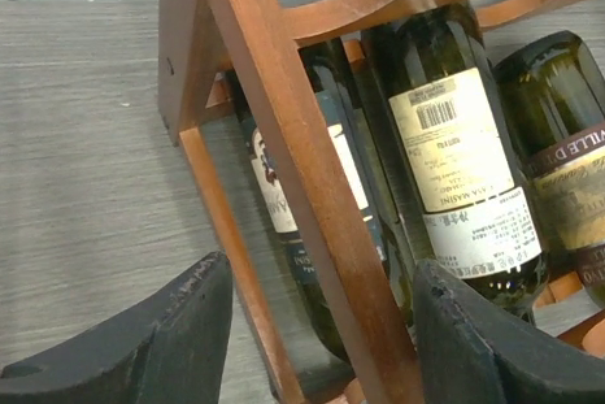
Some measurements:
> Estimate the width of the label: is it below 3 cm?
Nope.
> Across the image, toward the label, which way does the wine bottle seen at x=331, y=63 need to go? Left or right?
Right.
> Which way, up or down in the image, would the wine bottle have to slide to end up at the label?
Down.
